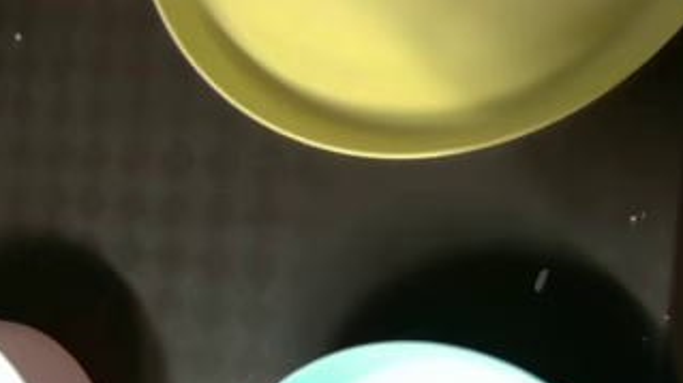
(1) Give me the depth of the surface at (41, 322). Reply in plain English.
Solution: The surface at (41, 322) sits about 262 millimetres away.
(2) Tell me how far into the scene the surface at (347, 225) sits, measured from the camera. Reply in plain English.
Solution: I'd say 229 millimetres.
(3) Okay, the surface at (641, 33) versus the surface at (382, 178): which one's closer to the camera? Reply in plain English.
Solution: The surface at (641, 33), by the look of it.
(4) is the surface at (78, 281) closer than 500 millimetres to the camera
Answer yes or no.
Solution: yes
(5) i need the depth for the surface at (437, 93)
Reply in plain English.
Solution: The surface at (437, 93) sits about 220 millimetres away.
